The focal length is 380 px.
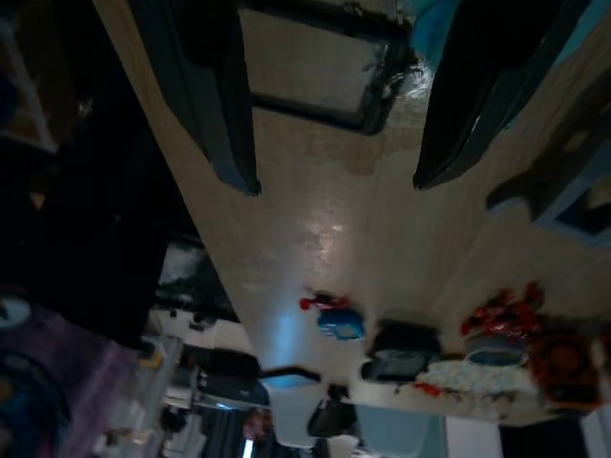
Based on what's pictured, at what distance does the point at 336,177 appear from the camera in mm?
289

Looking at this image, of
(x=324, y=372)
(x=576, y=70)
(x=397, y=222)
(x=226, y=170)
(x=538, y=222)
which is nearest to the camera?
(x=226, y=170)

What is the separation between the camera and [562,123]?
0.215 metres

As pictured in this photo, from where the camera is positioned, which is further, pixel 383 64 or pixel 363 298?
pixel 363 298

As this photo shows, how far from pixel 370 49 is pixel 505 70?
0.487 ft

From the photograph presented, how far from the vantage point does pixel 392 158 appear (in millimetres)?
262

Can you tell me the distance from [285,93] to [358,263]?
0.210m

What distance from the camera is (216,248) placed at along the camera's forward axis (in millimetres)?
418

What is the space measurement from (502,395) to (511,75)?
0.770 m

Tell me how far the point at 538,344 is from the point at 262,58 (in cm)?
42.4

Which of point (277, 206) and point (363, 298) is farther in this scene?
point (363, 298)

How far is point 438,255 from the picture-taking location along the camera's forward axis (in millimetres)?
350

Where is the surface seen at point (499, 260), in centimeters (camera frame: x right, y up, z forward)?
(17.5, -2.4, 34.2)

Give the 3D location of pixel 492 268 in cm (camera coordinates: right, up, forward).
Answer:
(17.5, -3.2, 35.5)

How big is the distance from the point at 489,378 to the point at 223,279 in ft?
1.482

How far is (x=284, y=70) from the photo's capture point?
0.712ft

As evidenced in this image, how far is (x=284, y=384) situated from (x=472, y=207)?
665 mm

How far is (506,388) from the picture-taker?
0.644m

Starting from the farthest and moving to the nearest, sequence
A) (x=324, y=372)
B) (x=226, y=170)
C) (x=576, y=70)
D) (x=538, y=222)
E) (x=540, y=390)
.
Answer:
(x=324, y=372) → (x=540, y=390) → (x=538, y=222) → (x=576, y=70) → (x=226, y=170)

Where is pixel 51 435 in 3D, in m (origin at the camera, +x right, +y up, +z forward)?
(-0.372, -0.294, 0.548)

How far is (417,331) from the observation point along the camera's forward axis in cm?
49.6

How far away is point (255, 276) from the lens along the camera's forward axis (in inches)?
18.15

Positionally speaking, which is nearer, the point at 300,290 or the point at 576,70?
the point at 576,70
